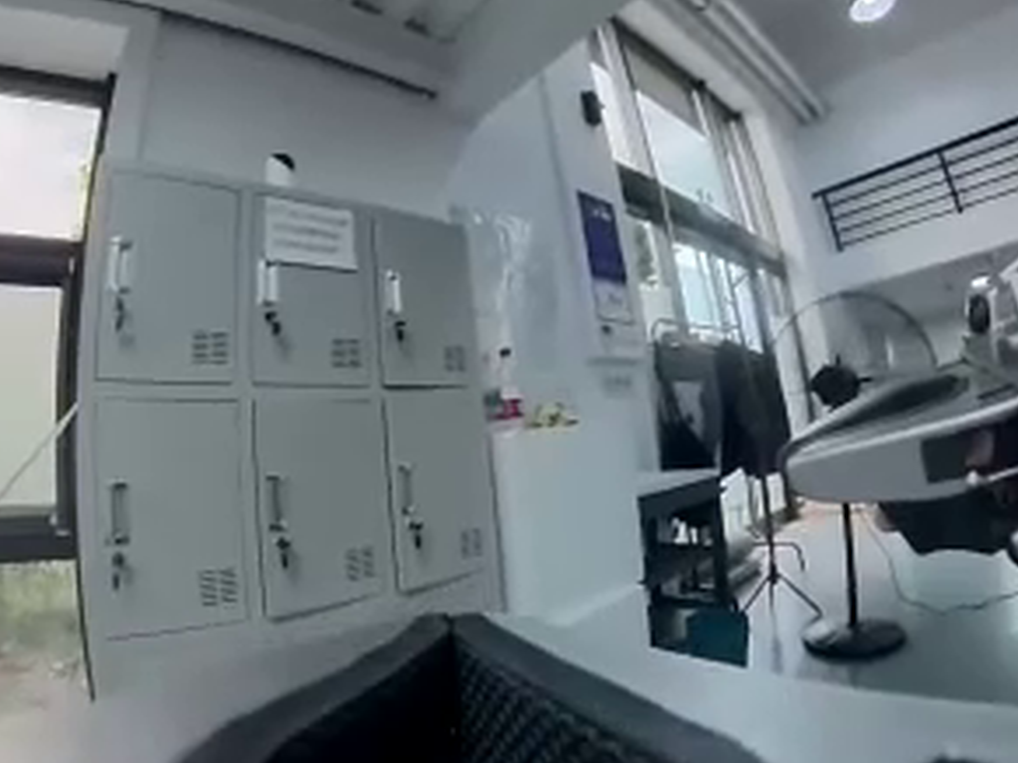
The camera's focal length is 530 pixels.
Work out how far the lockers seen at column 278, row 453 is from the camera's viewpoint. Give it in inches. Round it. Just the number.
40
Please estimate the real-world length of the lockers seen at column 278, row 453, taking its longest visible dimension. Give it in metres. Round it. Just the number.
0.45
